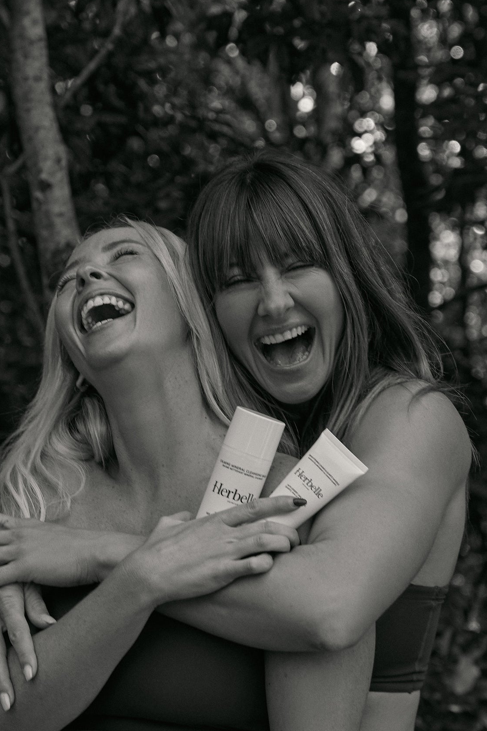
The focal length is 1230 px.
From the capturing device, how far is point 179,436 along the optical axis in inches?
78.2

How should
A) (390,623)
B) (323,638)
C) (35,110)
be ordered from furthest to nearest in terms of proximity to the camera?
(35,110)
(390,623)
(323,638)

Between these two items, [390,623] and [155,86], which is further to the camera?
[155,86]

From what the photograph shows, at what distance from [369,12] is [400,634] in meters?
1.75

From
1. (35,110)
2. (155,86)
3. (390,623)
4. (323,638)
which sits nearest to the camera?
(323,638)

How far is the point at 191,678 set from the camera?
68.7 inches

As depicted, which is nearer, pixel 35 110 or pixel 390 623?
pixel 390 623

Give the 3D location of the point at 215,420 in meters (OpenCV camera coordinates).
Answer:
(-0.05, 0.09, 2.02)

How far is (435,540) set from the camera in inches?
77.4

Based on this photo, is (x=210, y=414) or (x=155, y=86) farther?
(x=155, y=86)

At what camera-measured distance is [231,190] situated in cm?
203

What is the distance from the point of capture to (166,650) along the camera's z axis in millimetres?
1754

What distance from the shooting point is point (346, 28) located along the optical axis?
3.04 meters

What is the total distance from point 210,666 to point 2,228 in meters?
1.88

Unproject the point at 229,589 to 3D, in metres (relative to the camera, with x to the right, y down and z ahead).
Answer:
(-0.02, 0.30, 1.67)

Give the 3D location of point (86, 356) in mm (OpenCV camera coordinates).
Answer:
(-246, -15, 1936)

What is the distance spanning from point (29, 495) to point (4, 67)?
3.77ft

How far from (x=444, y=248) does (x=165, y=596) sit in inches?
143

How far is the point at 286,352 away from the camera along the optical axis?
6.61ft

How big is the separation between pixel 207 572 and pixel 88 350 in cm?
45

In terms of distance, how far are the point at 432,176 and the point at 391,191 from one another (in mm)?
982

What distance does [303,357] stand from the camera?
1.99 meters

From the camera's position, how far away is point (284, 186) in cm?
201
